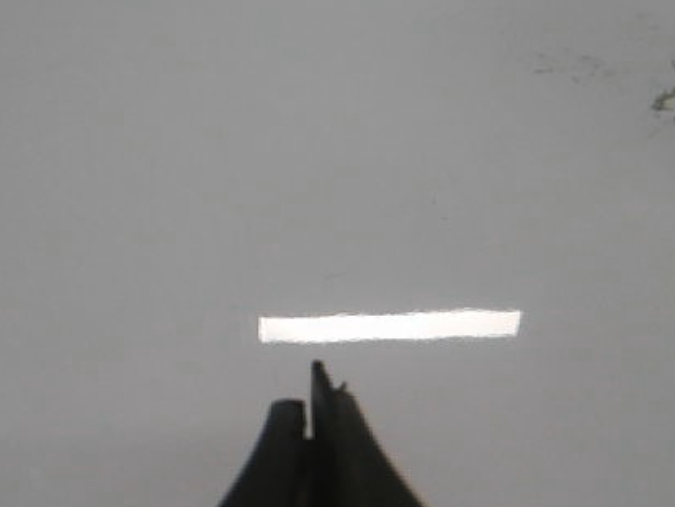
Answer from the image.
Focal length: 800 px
> Estimate the true distance between pixel (185,453) and pixel (576,480). (Unit: cm)
approximately 16.0 cm
> What's the distance to pixel (654,342) from the camera position? (Unit: cm)
approximately 34.2 cm
> How far is pixel (654,342) away from pixel (379,375)? (Unit: cm)
approximately 11.4 cm
> what depth is pixel (247,280) at
(Unit: cm)
approximately 34.5 cm
> For this image, determine the depth of pixel (379,375). (Unit: cm)
approximately 34.0 cm
> What's the straight distance from pixel (371,363) over to pixel (247,280)? (Unit: cm)
approximately 6.4 cm
